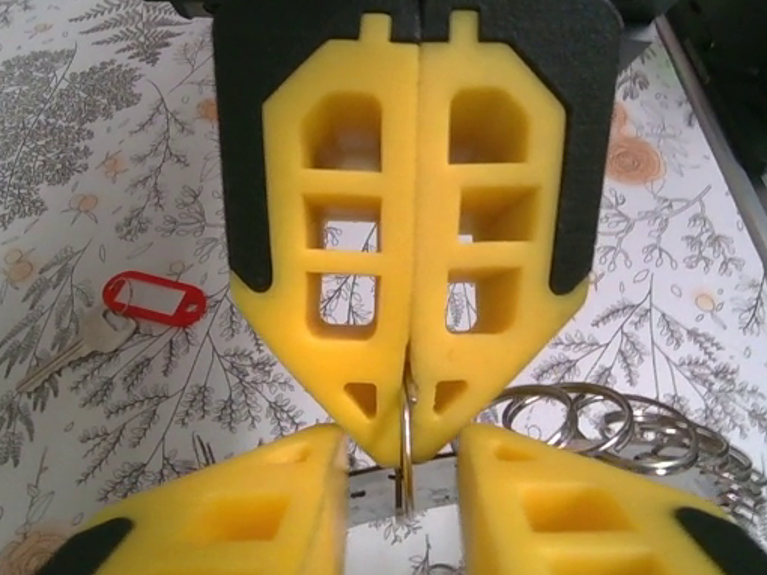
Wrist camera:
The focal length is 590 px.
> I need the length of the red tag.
roughly 0.050 meters
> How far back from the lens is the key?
roughly 0.264 meters
